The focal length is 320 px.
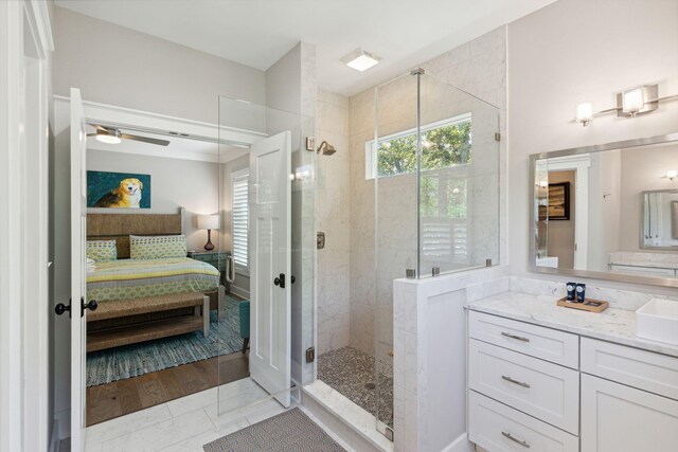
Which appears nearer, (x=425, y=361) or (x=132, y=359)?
(x=425, y=361)

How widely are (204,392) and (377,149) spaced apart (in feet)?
8.05

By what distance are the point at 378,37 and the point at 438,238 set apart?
168 centimetres

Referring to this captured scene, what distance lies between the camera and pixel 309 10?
2.17 m

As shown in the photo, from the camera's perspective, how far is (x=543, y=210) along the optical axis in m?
2.14

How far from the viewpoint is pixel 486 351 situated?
1.83 meters

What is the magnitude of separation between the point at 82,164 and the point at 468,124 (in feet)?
8.26

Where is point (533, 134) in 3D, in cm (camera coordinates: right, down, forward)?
(134, -63, 220)

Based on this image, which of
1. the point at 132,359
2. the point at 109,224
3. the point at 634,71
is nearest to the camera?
the point at 634,71

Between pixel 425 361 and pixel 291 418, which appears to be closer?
pixel 425 361

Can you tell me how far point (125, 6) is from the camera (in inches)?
83.9

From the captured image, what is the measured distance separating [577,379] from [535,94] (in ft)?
5.83

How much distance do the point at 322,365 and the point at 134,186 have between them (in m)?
4.67

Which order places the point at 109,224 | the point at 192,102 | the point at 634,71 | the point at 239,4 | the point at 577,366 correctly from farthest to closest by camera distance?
the point at 109,224
the point at 192,102
the point at 239,4
the point at 634,71
the point at 577,366

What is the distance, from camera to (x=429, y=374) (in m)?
1.70

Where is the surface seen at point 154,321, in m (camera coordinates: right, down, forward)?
(-2.26, 1.17, 3.89)

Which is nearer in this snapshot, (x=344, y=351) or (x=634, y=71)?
(x=634, y=71)

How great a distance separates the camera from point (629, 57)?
180cm

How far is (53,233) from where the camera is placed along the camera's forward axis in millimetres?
2061

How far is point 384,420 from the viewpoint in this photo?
1.97 meters

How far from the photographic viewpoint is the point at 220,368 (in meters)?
2.31

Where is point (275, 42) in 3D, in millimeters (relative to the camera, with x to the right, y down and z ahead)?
(-510, -1484, 2574)

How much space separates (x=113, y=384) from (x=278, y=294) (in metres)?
1.72
